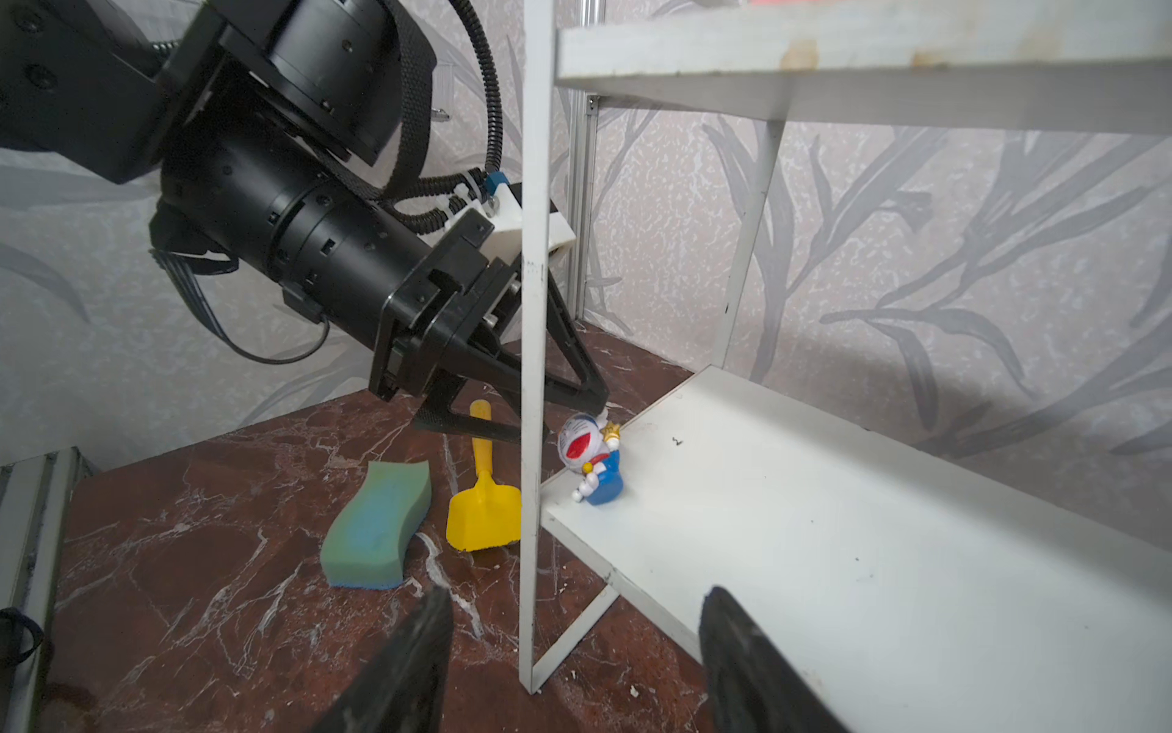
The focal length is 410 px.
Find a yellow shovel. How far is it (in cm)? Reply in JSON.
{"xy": [486, 507], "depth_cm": 40.5}
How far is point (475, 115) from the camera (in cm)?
61.9
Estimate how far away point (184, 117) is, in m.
0.15
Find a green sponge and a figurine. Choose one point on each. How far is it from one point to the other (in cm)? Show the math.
Green sponge: at (368, 536), depth ≈ 33.7 cm
Figurine: at (588, 446), depth ≈ 20.5 cm
Offset in the image plane ≈ 19.6 cm
Depth offset = 33.7 - 20.5 = 13.2 cm
Straight-line distance = √(offset in the image plane² + depth offset²) = √(19.6² + 13.2²) = 23.6 cm
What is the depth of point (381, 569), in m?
0.32
